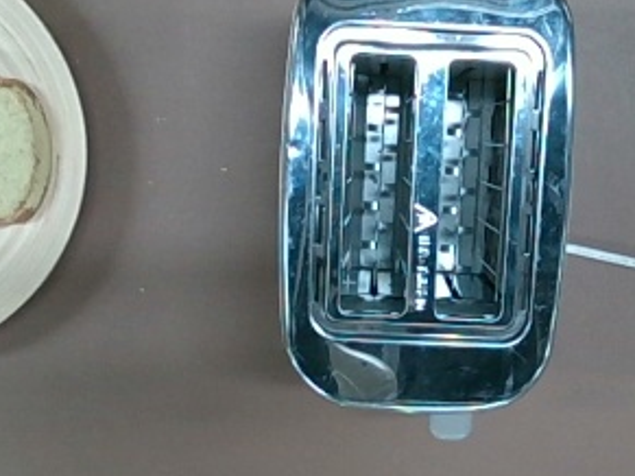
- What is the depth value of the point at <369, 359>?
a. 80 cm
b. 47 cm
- b
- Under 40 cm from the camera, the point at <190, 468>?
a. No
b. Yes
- a
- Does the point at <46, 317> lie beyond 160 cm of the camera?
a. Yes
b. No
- b
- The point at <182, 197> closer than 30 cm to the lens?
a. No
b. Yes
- a
